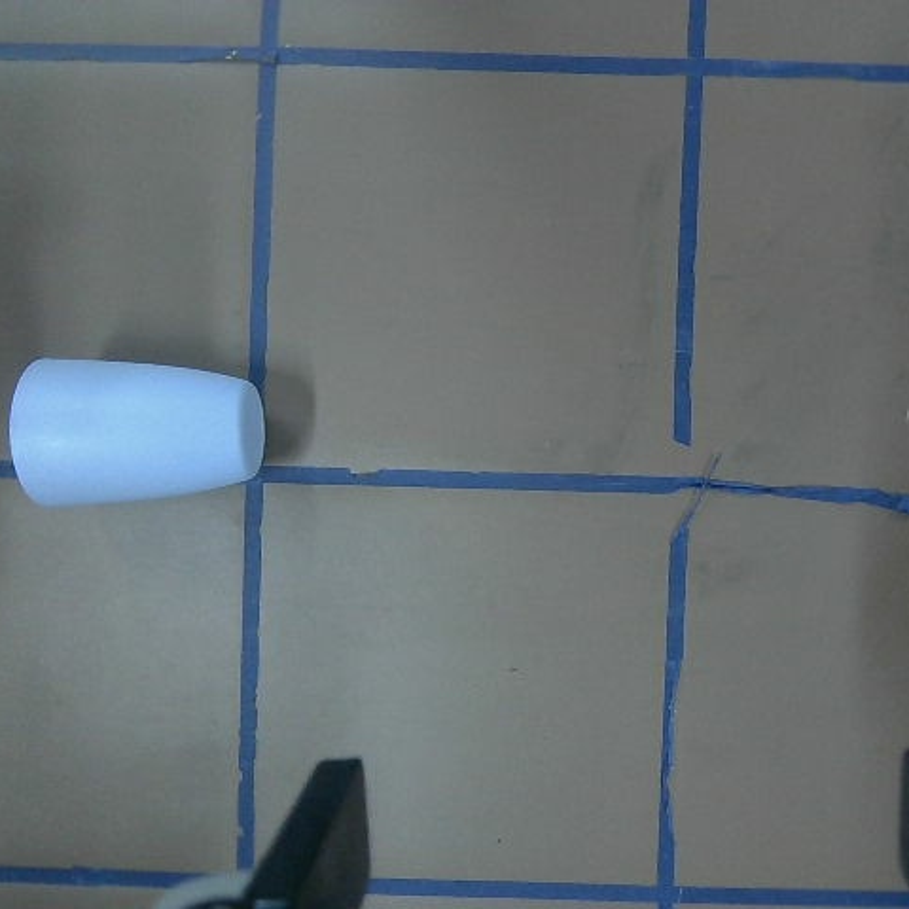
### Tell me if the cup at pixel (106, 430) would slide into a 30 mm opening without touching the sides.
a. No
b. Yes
a

